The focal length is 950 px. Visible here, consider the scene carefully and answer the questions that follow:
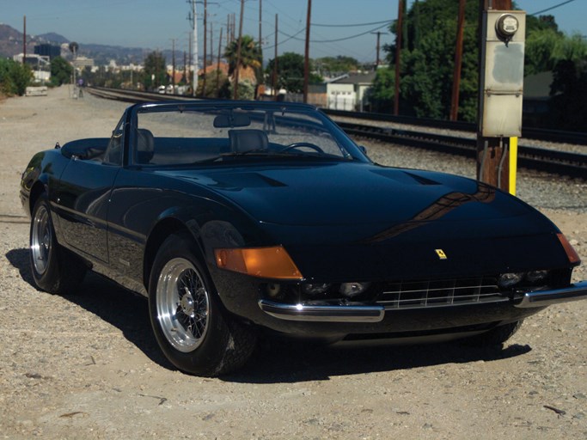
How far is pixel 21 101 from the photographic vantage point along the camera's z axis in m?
57.8

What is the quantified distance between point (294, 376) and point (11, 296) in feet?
8.59

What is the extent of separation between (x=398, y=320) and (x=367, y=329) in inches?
5.5

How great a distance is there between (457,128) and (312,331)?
29313 mm

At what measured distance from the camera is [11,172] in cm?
1570

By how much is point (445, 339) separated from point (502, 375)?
37cm

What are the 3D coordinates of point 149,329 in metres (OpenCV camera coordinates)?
(-0.84, 0.64, 5.51)

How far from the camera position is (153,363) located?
187 inches

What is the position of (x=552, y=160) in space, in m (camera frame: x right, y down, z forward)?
(5.07, -1.17, 18.58)

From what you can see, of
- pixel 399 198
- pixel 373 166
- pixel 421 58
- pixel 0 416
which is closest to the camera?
pixel 0 416

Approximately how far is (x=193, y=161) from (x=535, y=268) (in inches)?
82.3

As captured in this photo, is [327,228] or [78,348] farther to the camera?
[78,348]

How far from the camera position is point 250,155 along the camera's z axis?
18.0 feet

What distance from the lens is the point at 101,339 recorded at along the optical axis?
5234mm

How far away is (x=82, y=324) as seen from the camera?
5.61 metres

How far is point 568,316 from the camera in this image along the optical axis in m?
5.82

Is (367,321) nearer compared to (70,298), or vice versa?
(367,321)

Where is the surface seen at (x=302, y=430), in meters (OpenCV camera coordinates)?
(0.03, 0.84, 3.79)

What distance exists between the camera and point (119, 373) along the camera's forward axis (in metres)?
4.59

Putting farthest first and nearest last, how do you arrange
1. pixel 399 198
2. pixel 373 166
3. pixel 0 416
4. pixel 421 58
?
pixel 421 58, pixel 373 166, pixel 399 198, pixel 0 416

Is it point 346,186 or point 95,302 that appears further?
point 95,302

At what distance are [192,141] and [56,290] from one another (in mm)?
1512

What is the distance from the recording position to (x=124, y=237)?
511 centimetres
